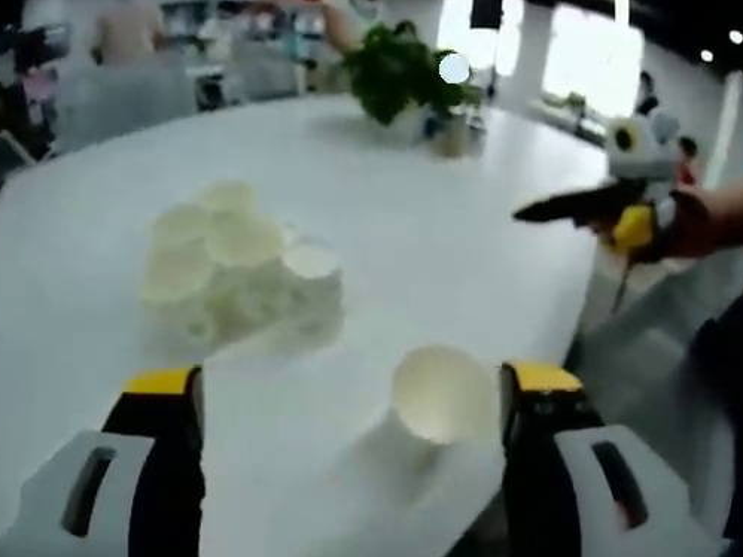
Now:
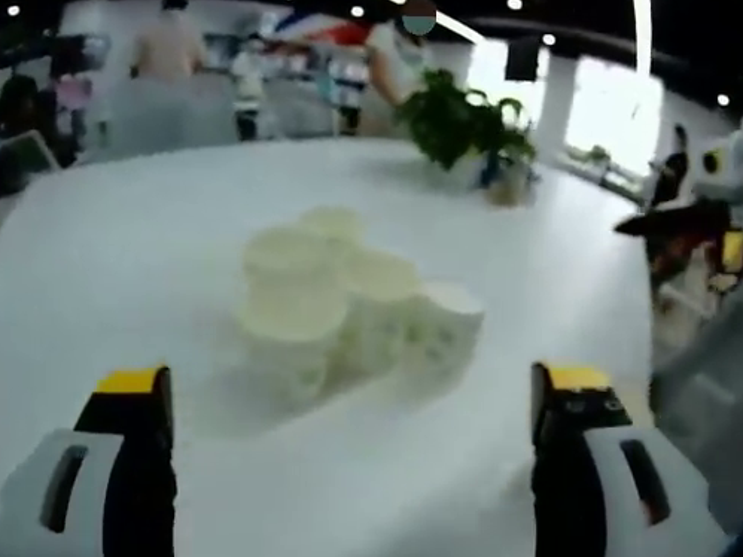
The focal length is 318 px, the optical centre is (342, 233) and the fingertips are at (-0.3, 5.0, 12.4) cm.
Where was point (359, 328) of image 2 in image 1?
[230, 289]
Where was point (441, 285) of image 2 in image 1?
[304, 250]
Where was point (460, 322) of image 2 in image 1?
[311, 285]
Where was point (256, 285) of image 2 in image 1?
[154, 259]
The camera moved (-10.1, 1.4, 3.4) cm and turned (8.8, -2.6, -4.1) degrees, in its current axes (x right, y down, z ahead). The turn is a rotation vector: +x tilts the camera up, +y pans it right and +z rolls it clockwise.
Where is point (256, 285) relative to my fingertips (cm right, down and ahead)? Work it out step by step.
Same point in image 1: (154, 259)
Lens distortion: too large to triangulate
Estimated depth ≈ 21.9 cm
Right of the camera ≈ -6.1 cm
Down from the camera ≈ 3.7 cm
Offset = (right, down, depth) - fingertips = (-6.1, 3.7, 21.9) - (-0.3, 5.0, 12.4) = (-5.8, -1.3, 9.5) cm
Between the fingers? no
